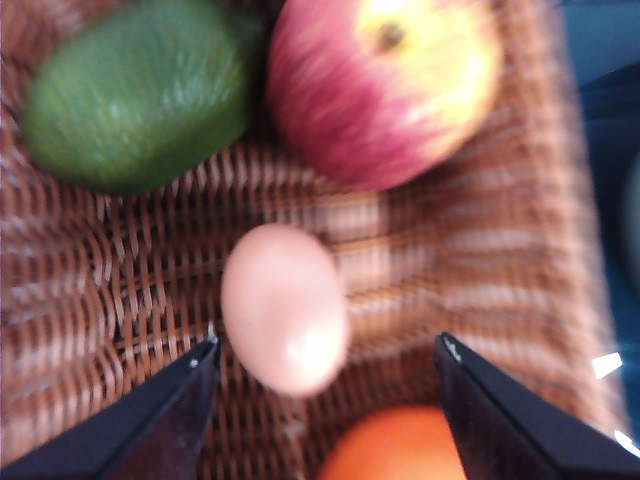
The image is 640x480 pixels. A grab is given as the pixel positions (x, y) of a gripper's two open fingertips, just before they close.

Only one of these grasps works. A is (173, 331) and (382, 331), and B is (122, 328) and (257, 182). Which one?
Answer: A

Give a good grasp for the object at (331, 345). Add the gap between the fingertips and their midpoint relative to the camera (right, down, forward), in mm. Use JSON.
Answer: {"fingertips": [[195, 303], [364, 299]], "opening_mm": 65, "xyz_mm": [-19, 24, 174]}

